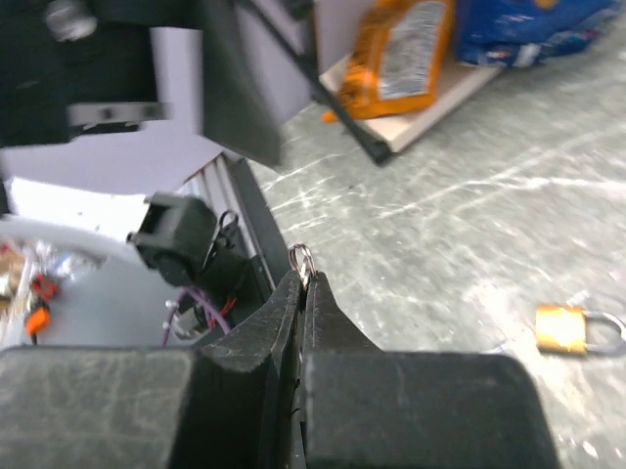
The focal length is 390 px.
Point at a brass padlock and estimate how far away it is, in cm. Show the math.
Pixel: (561, 322)
Edge pixels: (579, 354), (582, 308)
Span in pixels = √((582 − 579)² + (354 − 308)²) = 46 px
True span ≈ 3.5 cm
Depth = focal length × true span / span in pixels = 390 × 3.5 / 46 = 29.7 cm
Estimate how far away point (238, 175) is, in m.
0.663
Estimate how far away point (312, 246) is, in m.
0.482
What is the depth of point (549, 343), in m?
0.291
